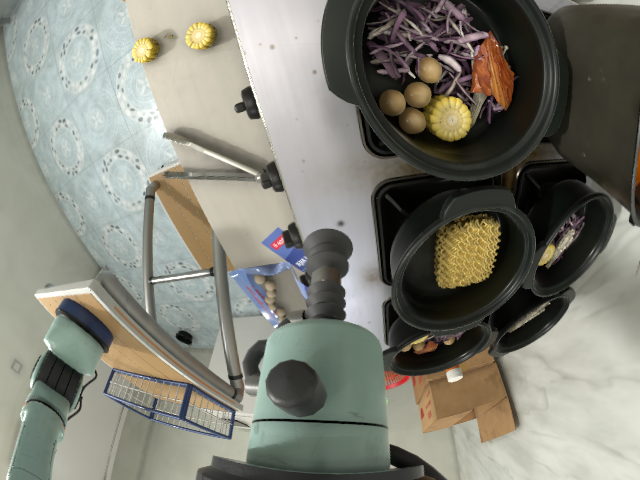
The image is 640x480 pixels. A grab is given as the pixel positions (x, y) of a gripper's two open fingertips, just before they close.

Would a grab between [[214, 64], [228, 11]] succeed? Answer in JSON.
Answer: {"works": false, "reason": "slips"}

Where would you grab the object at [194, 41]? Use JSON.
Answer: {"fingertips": [[197, 55], [211, 18]]}

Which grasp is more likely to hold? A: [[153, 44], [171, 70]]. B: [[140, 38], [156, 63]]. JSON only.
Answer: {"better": "B", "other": "finger_hits_object"}

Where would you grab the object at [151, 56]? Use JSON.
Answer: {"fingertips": [[146, 67], [152, 32]]}

